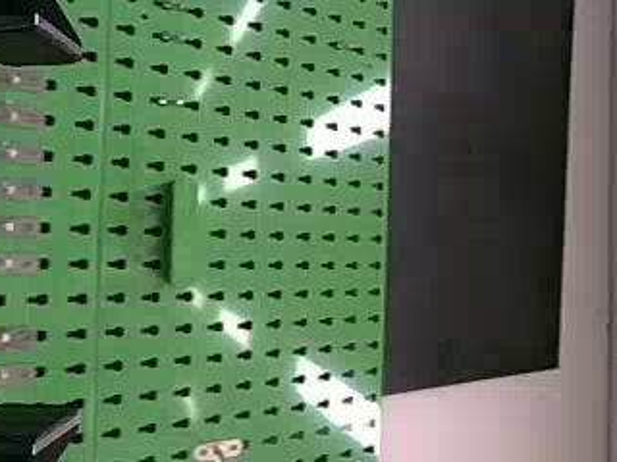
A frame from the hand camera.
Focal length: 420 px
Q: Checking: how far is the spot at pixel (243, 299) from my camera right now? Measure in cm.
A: 67.4
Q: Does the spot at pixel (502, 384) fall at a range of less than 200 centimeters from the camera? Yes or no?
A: Yes.
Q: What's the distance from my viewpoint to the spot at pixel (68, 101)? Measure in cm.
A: 57.1
